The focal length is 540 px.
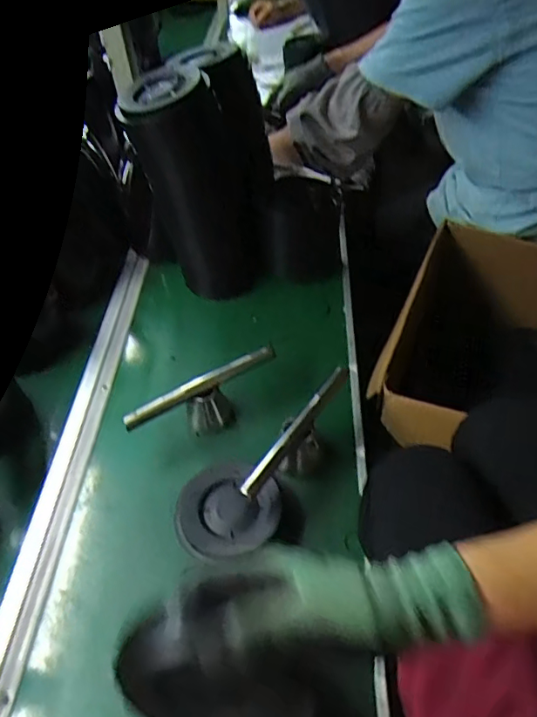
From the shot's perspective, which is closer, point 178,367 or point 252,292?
point 178,367

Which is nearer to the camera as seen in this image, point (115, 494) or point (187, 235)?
point (115, 494)

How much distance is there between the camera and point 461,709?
0.416 m

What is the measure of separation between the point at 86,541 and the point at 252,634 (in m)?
0.368

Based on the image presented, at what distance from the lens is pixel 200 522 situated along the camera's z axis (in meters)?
0.577

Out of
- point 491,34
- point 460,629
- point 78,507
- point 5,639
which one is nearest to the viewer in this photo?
point 460,629

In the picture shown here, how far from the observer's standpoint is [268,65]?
157.0 cm

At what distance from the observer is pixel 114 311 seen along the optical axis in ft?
2.783

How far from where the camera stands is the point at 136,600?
1.799 ft

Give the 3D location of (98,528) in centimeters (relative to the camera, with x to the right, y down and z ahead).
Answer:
(-18.8, 18.7, 60.2)

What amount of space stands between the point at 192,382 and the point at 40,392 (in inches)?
9.60

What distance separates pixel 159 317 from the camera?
84.4 centimetres

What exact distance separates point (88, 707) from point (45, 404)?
386 mm

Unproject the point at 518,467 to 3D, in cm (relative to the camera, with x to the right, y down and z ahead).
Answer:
(26.3, 11.4, 57.4)

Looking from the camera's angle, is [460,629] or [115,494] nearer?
[460,629]

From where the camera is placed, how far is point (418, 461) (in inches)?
22.90

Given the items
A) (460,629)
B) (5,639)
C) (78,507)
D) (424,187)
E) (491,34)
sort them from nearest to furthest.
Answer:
(460,629), (5,639), (78,507), (491,34), (424,187)

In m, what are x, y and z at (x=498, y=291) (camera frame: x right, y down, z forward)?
(0.398, -0.115, 0.943)

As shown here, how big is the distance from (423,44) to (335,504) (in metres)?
0.609

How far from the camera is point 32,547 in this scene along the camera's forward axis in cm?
59.3

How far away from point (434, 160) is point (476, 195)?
0.097 metres

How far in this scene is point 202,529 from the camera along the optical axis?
22.50 inches

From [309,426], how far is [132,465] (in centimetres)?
21.8
